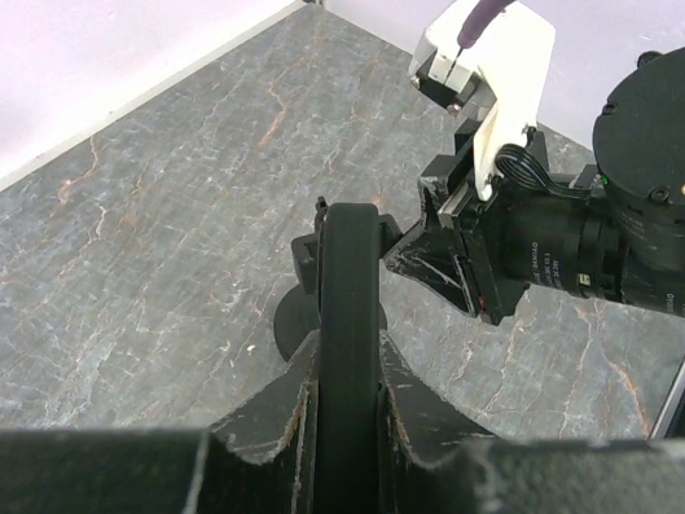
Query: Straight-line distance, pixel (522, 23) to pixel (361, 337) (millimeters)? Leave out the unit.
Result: 171
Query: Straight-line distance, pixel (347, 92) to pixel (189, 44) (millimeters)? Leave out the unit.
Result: 234
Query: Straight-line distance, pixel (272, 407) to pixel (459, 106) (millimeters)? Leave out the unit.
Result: 164
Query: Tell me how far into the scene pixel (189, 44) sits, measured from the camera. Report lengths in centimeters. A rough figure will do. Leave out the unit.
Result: 73
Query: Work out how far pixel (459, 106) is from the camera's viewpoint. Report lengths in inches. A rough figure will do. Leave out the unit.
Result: 8
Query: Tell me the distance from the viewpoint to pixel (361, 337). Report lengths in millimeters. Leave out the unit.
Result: 103
